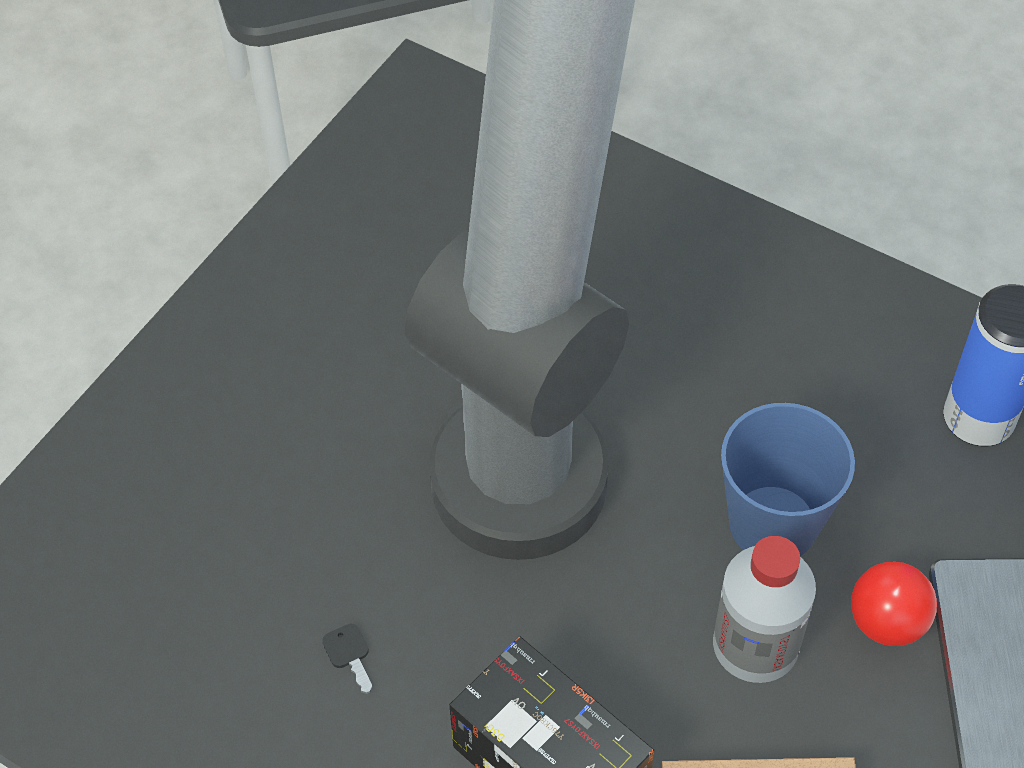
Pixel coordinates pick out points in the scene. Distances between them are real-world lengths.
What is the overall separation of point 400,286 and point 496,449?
0.251 m

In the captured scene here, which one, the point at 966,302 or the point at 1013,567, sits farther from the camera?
the point at 966,302

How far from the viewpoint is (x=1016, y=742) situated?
3.818ft

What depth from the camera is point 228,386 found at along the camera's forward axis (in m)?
1.343

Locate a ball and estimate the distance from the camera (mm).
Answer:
(894, 603), 1175 mm

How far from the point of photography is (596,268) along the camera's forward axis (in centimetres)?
140.2

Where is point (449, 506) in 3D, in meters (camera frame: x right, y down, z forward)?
(-0.044, 0.086, 1.244)

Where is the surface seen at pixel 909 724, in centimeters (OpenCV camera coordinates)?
(26.5, 22.7, 118.4)

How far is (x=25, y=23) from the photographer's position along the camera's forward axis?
8.928 ft

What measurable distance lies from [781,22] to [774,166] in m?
0.290

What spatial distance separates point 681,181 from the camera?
57.16 inches

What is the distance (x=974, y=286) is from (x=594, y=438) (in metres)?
1.293

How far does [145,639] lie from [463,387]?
0.286m

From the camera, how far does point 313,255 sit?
1.413m

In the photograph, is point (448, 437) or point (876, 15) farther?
point (876, 15)

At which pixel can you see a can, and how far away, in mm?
(990, 371), 1229 mm

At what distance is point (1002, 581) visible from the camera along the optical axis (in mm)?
1230

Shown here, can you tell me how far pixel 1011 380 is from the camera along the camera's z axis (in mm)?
1230

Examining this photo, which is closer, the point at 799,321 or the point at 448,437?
the point at 448,437
